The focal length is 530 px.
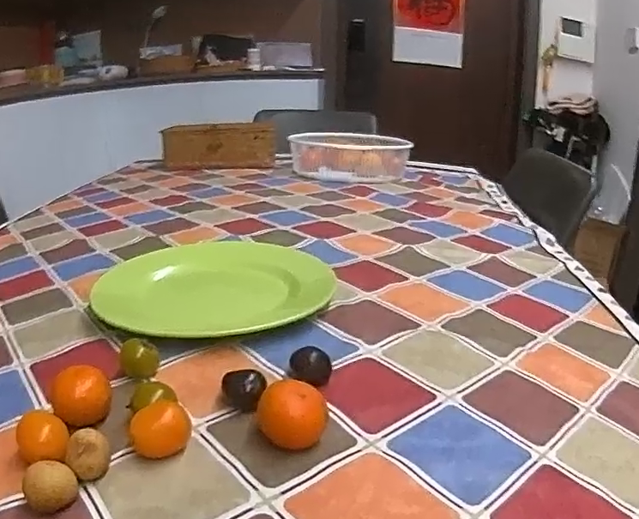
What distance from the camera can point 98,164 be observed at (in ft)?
6.641

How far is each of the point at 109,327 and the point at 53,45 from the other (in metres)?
2.442

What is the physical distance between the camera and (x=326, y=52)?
2284 millimetres

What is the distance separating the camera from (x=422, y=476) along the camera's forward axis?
0.261 m

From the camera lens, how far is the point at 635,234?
1.827 m

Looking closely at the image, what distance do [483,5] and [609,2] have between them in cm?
62.5

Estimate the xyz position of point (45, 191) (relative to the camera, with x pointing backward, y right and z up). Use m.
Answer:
(-1.647, -0.926, 0.276)

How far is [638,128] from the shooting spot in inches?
69.25

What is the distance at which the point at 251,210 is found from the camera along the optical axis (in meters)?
0.789

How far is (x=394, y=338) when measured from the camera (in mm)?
413

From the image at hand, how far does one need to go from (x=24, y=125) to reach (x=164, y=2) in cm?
108.9

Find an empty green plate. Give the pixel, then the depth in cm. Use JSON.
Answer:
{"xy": [213, 289], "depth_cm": 48.3}

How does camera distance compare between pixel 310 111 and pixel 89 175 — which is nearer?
pixel 310 111

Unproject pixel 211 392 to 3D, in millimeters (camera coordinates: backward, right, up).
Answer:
(-329, -70, -85)

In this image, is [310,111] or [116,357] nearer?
[116,357]

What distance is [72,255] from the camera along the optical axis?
1.970ft

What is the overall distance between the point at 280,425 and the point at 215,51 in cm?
226.8
